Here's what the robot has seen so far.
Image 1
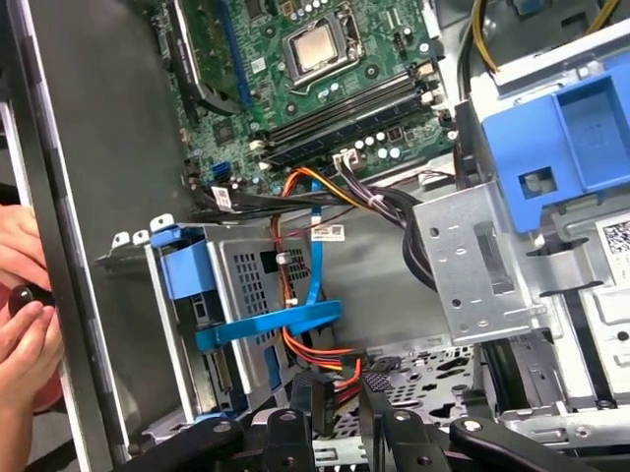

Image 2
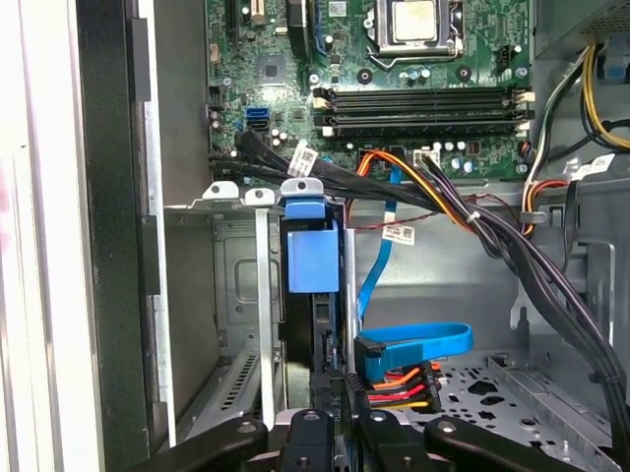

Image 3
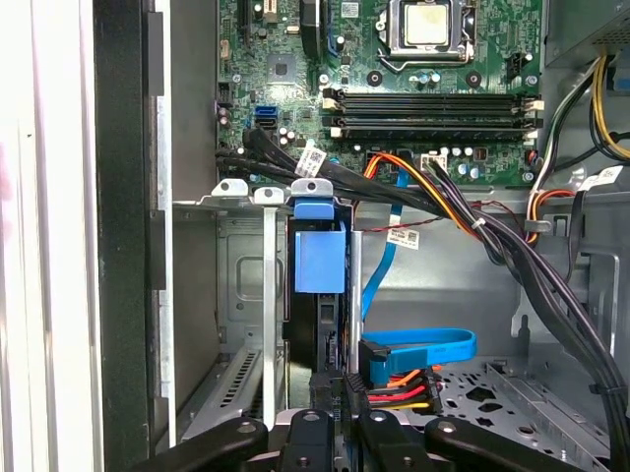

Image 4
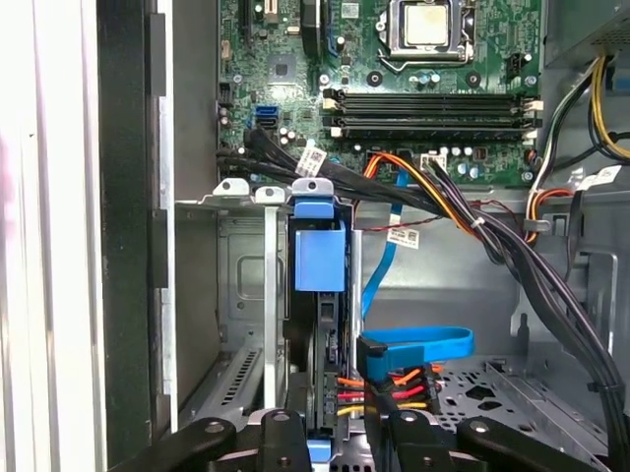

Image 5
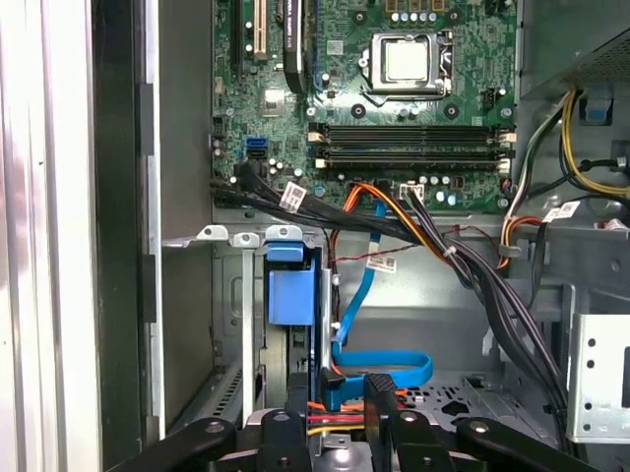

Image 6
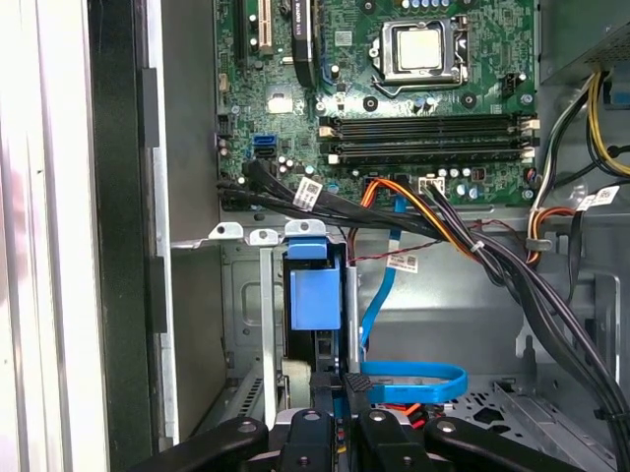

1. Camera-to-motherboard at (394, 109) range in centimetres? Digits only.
30.2
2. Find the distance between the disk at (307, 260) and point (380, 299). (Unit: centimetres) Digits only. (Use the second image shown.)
17.4
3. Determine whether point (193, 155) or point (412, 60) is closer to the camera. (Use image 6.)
point (193, 155)
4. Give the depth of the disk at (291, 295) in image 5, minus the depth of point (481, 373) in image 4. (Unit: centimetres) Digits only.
-12.8
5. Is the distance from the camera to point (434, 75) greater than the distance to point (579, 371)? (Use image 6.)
yep
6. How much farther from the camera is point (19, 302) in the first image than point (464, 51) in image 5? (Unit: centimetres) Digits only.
13.0
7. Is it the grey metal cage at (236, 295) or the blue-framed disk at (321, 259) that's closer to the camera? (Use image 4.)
blue-framed disk
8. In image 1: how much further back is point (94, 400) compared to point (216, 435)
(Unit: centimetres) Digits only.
12.1
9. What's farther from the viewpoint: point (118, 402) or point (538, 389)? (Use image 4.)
point (538, 389)
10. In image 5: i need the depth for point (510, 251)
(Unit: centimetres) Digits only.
29.0
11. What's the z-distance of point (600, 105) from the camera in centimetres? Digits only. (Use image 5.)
31.7
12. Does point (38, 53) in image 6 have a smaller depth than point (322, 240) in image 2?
nope
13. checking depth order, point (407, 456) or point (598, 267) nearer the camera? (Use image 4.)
point (407, 456)
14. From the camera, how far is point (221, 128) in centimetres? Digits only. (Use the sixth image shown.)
30.3
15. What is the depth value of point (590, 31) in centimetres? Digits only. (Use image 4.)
25.5
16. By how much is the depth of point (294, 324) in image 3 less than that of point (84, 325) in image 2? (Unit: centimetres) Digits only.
16.4
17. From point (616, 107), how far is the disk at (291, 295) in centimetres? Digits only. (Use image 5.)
32.1
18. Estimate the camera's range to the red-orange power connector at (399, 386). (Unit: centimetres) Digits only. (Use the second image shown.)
17.3
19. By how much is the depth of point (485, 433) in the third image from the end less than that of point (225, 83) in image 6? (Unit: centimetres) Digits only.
20.0
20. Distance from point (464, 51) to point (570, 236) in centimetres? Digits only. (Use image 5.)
17.3
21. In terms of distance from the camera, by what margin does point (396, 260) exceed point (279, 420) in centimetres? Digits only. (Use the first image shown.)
22.1
